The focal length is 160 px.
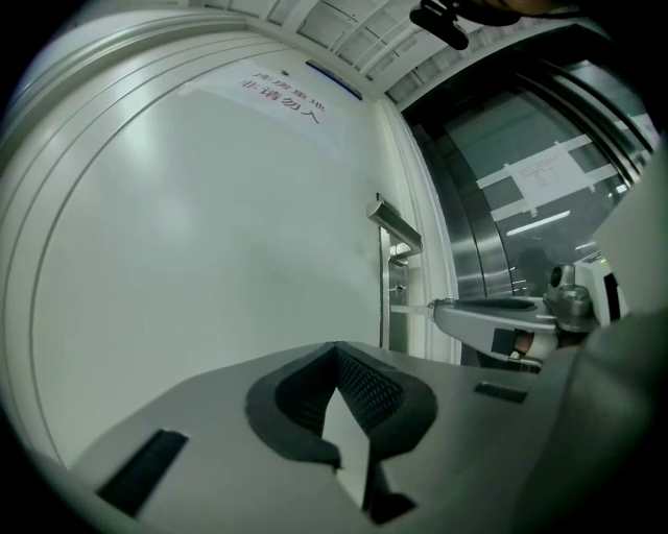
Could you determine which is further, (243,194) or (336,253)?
(336,253)

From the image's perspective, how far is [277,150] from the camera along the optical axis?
18.9 centimetres

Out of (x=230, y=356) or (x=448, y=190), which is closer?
(x=230, y=356)

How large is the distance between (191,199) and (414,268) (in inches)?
13.97

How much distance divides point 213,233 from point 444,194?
78.5 centimetres

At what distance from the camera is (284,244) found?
0.552ft

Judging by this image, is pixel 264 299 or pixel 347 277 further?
pixel 347 277

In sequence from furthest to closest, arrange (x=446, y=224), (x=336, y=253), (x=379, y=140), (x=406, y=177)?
(x=446, y=224), (x=379, y=140), (x=406, y=177), (x=336, y=253)

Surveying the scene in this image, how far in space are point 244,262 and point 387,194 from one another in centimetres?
33.3

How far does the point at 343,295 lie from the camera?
0.200m

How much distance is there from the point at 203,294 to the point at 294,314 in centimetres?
8.9

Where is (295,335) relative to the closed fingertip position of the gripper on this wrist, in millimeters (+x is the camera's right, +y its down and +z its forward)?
(-47, 19, 41)

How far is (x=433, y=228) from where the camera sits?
34.3cm

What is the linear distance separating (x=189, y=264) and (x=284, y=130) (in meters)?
0.243

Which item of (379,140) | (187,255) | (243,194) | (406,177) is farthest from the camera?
(379,140)

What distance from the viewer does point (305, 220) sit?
192mm

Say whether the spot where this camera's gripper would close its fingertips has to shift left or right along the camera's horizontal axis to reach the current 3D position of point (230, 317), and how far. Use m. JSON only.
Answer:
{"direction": "left", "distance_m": 0.099}

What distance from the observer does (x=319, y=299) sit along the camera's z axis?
0.178 m

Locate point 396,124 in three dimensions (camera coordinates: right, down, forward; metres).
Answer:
(0.257, -0.579, 0.500)

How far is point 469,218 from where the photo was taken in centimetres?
50.7

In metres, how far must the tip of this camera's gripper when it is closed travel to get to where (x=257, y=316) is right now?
0.083

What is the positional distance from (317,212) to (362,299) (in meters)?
0.136

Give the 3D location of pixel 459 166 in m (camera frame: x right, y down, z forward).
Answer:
(0.618, -0.483, 0.578)

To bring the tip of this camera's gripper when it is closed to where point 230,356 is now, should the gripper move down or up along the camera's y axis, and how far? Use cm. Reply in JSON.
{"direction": "down", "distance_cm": 2.6}

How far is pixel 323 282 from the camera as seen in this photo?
0.610 ft

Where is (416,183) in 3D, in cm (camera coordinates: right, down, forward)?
(23.4, -23.0, 38.5)

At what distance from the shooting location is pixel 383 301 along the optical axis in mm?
239
